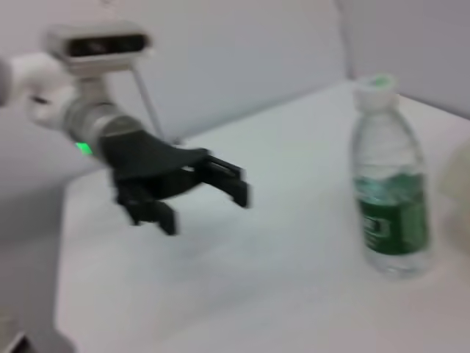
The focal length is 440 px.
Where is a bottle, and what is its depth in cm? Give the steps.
Location: (385, 192)
Edges: (379, 75), (398, 276)
Size in pixels = √((398 − 379)² + (276 − 75)²) = 202 px
True size ≈ 18.5 cm
Distance from the camera = focal length × true size / size in pixels = 440 × 18.5 / 202 = 40.3 cm
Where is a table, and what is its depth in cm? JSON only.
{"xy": [278, 293], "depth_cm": 43.1}
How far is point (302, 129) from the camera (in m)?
0.762
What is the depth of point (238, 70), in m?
0.850
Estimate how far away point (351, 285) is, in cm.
41.6
